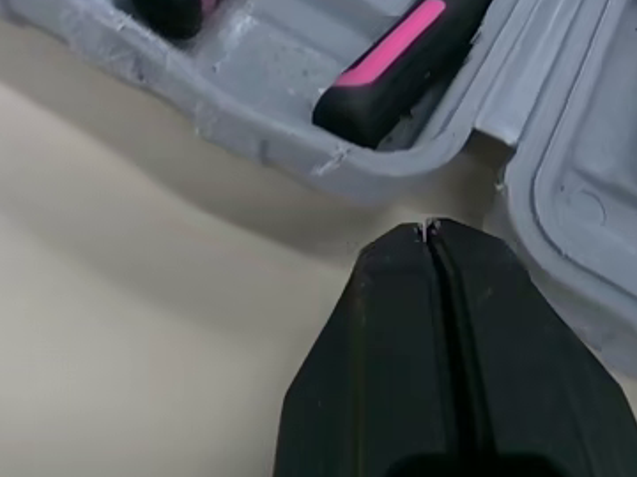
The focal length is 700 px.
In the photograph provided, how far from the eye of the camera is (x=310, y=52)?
5.35 inches

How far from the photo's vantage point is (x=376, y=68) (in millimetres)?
118

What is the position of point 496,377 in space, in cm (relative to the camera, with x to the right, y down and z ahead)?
(1.6, 1.2, 6.3)

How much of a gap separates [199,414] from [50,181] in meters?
0.05

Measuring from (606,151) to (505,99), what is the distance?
2.5 cm

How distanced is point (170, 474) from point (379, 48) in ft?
0.25

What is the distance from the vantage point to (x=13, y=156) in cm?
12.4

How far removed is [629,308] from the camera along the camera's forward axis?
10.6 cm

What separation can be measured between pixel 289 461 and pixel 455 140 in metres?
0.07

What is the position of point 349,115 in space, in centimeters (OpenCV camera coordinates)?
(0.5, -2.1, 11.7)

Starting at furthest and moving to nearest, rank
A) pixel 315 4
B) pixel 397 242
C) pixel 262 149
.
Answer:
pixel 315 4
pixel 262 149
pixel 397 242

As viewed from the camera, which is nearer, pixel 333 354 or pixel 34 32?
pixel 333 354

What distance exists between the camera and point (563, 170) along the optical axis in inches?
4.48

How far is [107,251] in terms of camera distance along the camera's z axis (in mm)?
120

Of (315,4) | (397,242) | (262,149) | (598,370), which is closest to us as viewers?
(598,370)

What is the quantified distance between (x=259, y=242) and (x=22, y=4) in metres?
0.06

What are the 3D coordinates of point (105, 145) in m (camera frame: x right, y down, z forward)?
(-0.038, -0.017, 0.127)

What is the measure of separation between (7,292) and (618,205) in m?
0.11

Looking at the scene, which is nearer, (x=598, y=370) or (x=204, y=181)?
(x=598, y=370)

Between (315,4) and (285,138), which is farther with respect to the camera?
(315,4)

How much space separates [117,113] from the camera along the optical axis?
129 millimetres

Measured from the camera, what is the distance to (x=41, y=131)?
0.13 meters

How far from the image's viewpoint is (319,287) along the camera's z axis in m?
0.12
